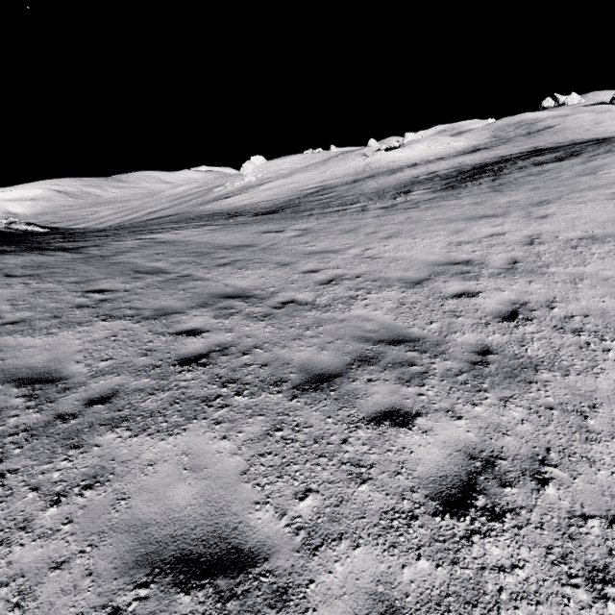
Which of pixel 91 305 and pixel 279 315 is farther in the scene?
pixel 91 305

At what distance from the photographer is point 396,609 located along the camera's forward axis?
7.25 feet

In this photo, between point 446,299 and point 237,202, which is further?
point 237,202

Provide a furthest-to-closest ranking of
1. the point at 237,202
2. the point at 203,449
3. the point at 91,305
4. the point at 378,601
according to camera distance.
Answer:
1. the point at 237,202
2. the point at 91,305
3. the point at 203,449
4. the point at 378,601

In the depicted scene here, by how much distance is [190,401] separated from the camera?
165 inches

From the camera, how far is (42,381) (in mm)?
4688

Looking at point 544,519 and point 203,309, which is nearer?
point 544,519

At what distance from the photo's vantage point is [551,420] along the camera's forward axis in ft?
12.1

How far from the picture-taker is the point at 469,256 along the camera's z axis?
28.1 ft

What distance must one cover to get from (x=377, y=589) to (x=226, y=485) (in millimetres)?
1569

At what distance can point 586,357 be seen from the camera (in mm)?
4699

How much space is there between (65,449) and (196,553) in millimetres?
2108

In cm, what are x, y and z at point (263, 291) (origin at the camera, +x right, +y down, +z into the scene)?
(-114, -41, 802)

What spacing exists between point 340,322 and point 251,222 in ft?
50.3

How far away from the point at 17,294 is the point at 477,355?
10.7 metres

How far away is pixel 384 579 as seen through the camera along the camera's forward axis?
2363 millimetres

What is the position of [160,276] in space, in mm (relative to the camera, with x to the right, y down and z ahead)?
(-4539, -967, 9523)

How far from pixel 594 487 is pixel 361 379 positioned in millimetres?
2589

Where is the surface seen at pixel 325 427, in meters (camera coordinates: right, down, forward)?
(0.21, 1.43, 3.68)

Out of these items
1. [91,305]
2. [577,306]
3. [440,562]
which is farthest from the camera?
[91,305]

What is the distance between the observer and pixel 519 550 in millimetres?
2516

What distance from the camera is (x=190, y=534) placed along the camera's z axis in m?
2.68

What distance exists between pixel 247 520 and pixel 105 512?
4.41 feet
